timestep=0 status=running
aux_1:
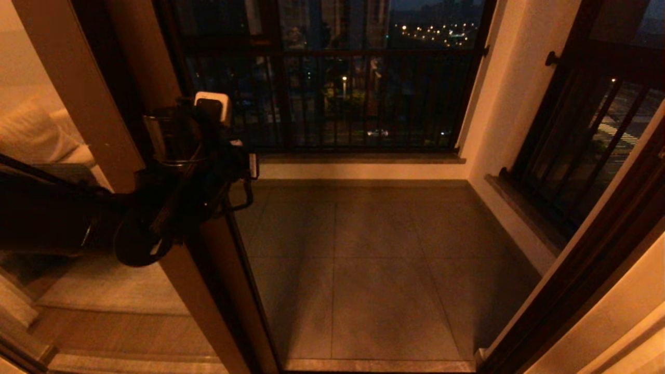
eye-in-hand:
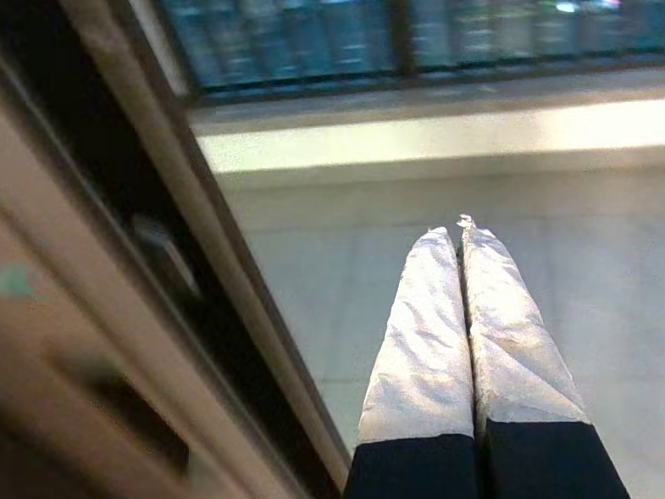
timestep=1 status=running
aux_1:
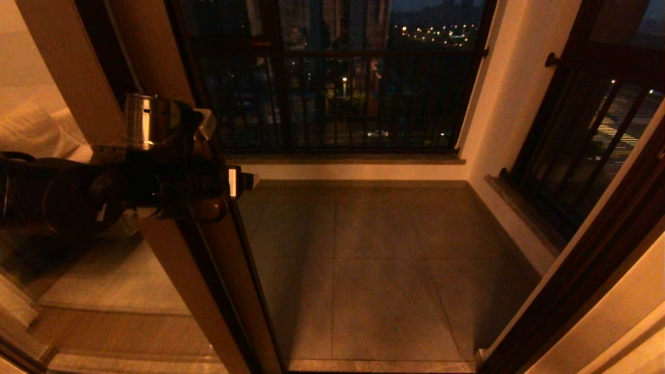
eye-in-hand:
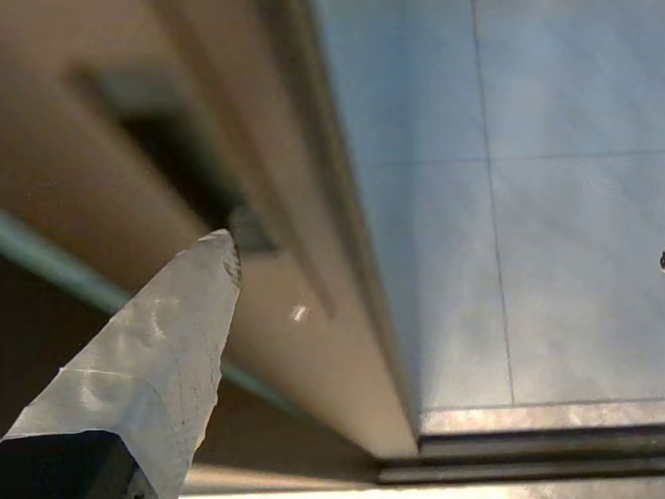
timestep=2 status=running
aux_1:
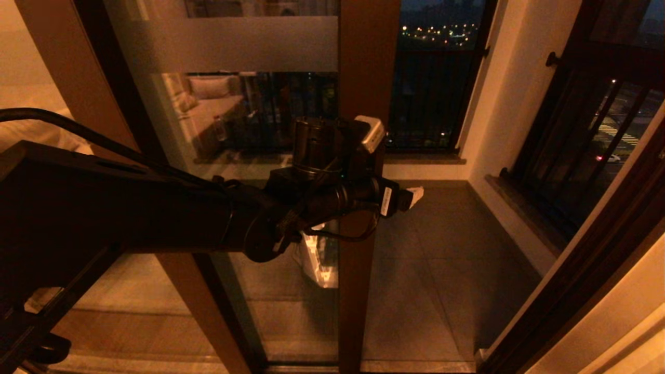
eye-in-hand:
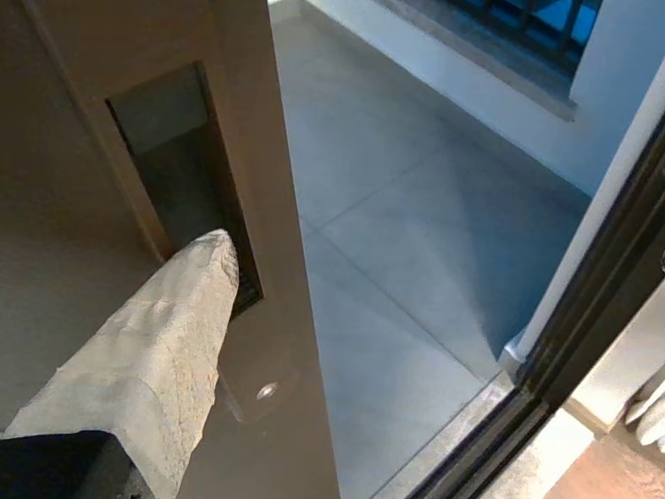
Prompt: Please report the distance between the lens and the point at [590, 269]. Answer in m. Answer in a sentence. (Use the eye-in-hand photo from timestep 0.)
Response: The point at [590, 269] has a depth from the camera of 1.43 metres.

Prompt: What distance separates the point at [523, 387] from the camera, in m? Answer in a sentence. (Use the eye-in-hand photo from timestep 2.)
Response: Along the camera's viewing axis, the point at [523, 387] is 1.14 metres out.

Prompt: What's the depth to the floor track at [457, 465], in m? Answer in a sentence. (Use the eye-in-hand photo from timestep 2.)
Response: The distance from the camera to the floor track at [457, 465] is 1.06 metres.

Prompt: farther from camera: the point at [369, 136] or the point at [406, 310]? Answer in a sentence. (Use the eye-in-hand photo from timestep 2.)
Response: Out of the point at [369, 136] and the point at [406, 310], the one further from the camera is the point at [369, 136].

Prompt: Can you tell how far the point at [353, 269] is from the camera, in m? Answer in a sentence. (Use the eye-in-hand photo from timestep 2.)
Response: In camera coordinates, the point at [353, 269] has a depth of 1.40 metres.

